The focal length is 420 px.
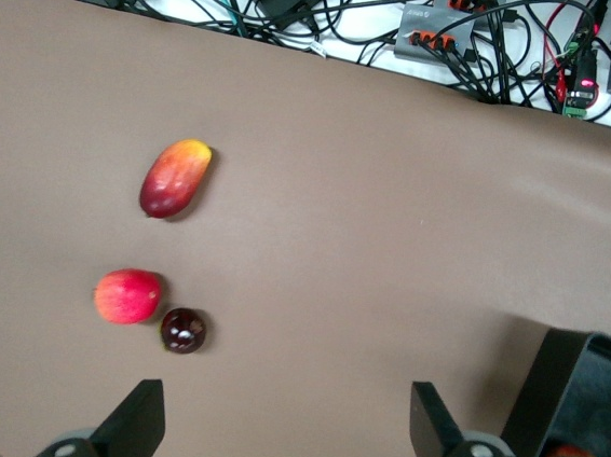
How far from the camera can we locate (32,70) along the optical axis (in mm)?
635

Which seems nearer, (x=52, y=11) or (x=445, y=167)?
(x=445, y=167)

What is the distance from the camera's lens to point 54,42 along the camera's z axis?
63.6 centimetres

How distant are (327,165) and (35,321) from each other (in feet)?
1.573

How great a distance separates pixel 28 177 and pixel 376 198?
50.9 centimetres

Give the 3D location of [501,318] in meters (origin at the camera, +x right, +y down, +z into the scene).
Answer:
(0.261, 0.120, 0.545)

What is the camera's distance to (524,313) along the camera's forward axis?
21.38 inches

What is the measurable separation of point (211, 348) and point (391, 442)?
276 millimetres

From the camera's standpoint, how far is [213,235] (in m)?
0.590

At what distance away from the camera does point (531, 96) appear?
1.860 ft

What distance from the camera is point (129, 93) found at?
619 millimetres

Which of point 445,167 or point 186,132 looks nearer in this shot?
point 445,167

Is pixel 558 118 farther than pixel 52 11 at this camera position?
No

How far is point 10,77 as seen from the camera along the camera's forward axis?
0.638 meters

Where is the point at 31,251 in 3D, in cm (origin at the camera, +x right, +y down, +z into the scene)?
(-40.1, 3.4, 61.4)

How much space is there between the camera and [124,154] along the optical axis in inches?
24.10

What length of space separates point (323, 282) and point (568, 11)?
19.61 inches

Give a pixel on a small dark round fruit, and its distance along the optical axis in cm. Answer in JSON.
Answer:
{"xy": [181, 330], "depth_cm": 53.3}
